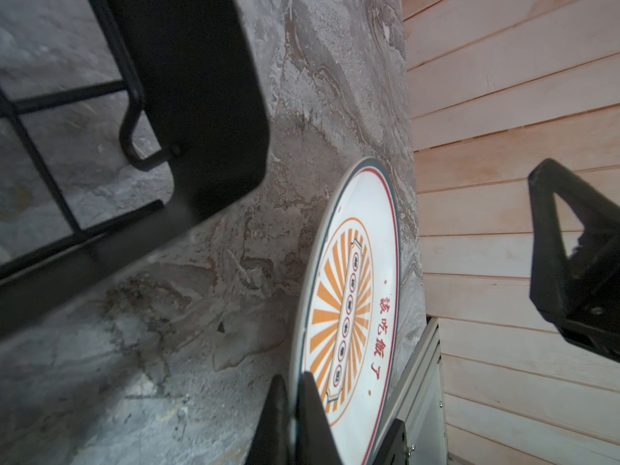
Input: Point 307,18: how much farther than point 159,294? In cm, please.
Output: Approximately 8.8 cm.
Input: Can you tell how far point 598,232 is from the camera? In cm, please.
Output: Looks like 16.2 cm.
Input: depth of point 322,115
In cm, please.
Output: Roughly 20.7 cm.
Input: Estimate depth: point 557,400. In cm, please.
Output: About 41.7 cm.
